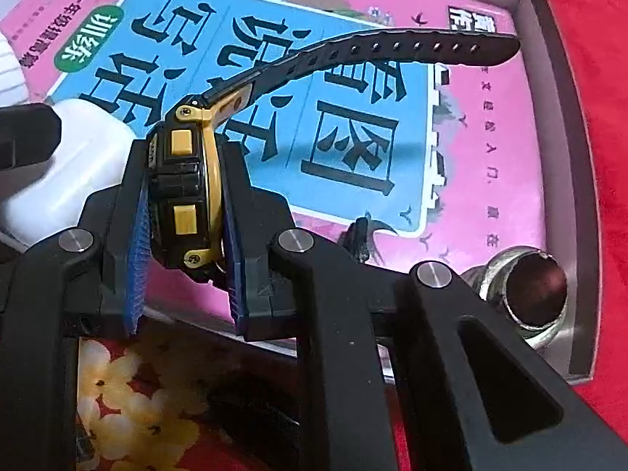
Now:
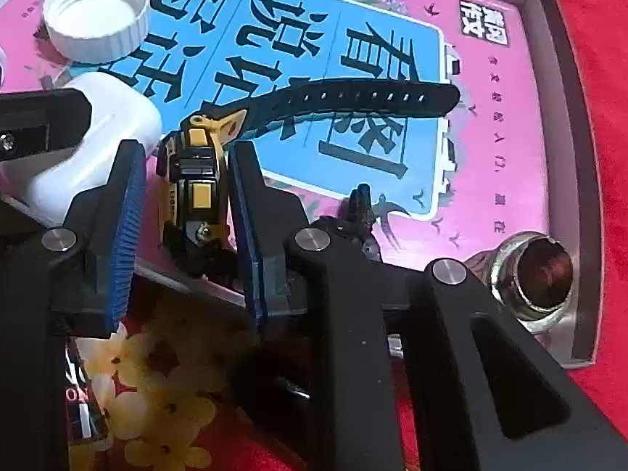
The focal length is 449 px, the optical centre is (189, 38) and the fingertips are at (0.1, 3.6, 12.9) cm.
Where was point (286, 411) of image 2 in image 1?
[269, 432]
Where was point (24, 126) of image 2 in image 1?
out of view
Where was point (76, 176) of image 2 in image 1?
[57, 198]
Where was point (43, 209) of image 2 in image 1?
[15, 234]
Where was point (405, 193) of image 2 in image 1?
[392, 210]
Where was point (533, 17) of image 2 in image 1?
[525, 20]
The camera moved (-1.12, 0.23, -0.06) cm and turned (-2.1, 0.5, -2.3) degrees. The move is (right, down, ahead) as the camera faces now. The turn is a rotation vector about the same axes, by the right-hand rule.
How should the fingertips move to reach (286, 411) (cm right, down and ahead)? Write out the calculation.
In image 1: (269, 432)
Lens distortion: too large to triangulate
Depth: about 10.3 cm
Right of the camera: about 3.1 cm
Down from the camera: about 11.8 cm
Offset = (right, down, depth) - fingertips = (3.1, 11.8, 10.3) - (0.1, 3.6, 12.9) = (3.0, 8.2, -2.6) cm
Between the fingers? no
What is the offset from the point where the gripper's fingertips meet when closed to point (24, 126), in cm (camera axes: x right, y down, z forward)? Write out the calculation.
In image 1: out of view, so can't triangulate
Depth: about 11.4 cm
Right of the camera: about -4.5 cm
Down from the camera: about 2.4 cm
Offset = (right, down, depth) - fingertips = (-4.5, 2.4, 11.4) - (0.1, 3.6, 12.9) = (-4.6, -1.2, -1.5) cm
Between the fingers? maybe
